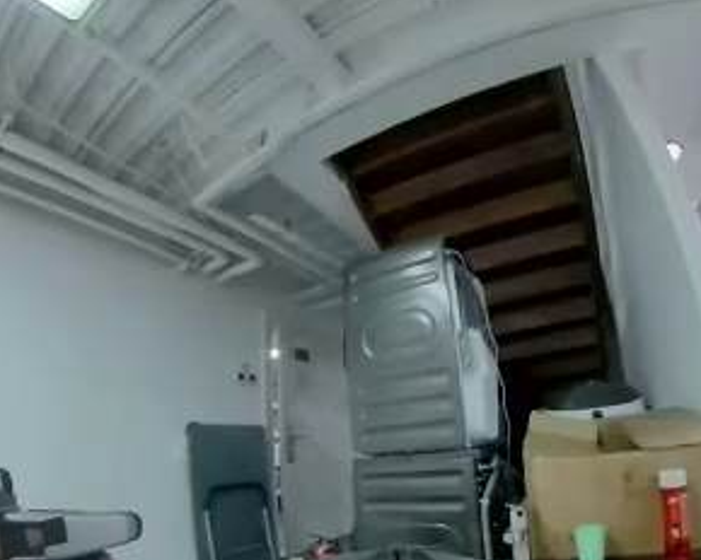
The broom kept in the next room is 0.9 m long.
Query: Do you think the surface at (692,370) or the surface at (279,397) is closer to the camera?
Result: The surface at (692,370) is the nearer one.
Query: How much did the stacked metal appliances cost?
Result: I can't tell their price from the photo.
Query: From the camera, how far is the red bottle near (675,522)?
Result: It's roughly 44 cm from the lens.
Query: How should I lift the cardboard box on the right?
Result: Clear its top, then support the base.
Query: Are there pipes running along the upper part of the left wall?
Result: Yes, several white pipes run along it.
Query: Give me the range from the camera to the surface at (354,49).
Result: The surface at (354,49) sits about 163 cm away.
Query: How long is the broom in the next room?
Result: The broom is 0.9 m long.
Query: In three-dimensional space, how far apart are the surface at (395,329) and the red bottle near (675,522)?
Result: Approximately 109 cm.
